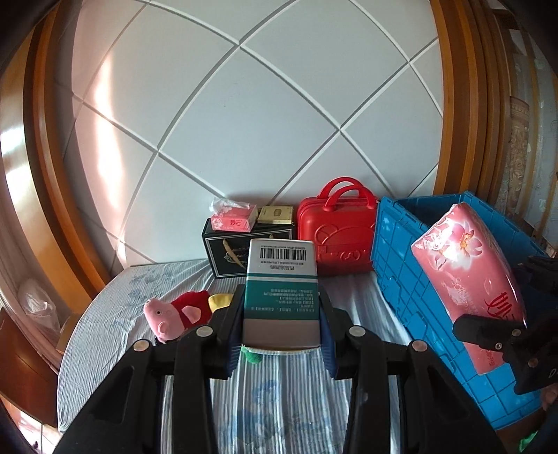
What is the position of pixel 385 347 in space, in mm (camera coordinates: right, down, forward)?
(43, 45, 70)

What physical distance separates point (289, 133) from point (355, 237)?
0.376m

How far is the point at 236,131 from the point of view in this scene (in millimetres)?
595

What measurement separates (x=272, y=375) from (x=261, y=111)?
2.362 feet

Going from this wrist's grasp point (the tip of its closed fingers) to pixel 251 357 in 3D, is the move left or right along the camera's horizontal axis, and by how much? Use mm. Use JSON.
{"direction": "left", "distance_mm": 62}

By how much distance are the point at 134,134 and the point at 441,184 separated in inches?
45.23

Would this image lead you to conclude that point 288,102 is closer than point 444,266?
No

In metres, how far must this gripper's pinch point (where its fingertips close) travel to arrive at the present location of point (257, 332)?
0.042

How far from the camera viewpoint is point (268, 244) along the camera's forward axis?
0.117 metres

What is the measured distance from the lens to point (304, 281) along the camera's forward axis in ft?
0.347

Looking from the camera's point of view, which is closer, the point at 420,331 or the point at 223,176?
the point at 420,331

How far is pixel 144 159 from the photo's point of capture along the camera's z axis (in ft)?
1.936

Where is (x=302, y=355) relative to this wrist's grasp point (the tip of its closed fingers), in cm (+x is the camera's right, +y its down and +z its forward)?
(5.8, 25.7, 33.8)

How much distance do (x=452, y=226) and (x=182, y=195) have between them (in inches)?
29.14

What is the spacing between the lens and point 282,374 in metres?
0.427

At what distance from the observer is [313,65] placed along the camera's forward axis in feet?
1.640

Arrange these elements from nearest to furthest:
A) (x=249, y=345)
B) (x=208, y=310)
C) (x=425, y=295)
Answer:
(x=249, y=345), (x=425, y=295), (x=208, y=310)

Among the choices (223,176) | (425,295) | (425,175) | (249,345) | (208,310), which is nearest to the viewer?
(249,345)

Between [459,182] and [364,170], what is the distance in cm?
44.9

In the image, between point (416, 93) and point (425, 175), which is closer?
point (416, 93)

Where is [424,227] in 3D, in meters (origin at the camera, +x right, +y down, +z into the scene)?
(0.289, -0.018, 0.352)

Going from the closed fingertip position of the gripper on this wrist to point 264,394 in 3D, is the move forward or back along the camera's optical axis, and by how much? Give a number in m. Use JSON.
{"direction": "forward", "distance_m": 0.257}

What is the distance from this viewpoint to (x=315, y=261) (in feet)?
0.372

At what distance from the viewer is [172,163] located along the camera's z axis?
24.34 inches

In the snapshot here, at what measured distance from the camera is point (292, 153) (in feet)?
2.144

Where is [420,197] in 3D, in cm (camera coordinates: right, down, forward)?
(39.1, -10.9, 49.3)

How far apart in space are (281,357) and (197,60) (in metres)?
0.863
